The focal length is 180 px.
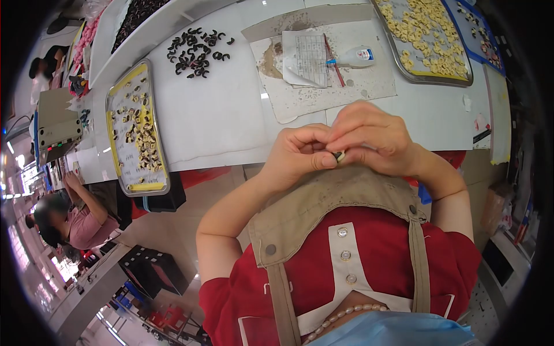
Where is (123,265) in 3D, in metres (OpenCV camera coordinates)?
(-2.134, 1.257, 1.519)

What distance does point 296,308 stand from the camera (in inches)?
6.18

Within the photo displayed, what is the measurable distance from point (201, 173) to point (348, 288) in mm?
951

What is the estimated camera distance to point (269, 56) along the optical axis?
0.25 metres

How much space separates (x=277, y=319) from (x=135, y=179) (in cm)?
50.9

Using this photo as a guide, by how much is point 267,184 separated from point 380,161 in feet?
0.47

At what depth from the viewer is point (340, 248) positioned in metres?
0.19

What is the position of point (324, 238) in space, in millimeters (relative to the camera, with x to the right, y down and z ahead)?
(60, 78, 201)

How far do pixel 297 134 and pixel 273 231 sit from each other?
0.12m

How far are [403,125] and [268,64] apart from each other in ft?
0.76

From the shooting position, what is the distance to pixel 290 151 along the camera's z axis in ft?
0.69

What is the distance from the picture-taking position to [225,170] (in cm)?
104.2

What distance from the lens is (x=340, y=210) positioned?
8.07 inches

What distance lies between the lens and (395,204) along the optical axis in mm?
162

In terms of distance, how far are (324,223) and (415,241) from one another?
116 millimetres

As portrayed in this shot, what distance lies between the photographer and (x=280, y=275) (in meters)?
0.17

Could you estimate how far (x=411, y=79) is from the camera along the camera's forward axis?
8.33 inches

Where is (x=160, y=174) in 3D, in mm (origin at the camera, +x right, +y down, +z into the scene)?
(-285, -2, 372)
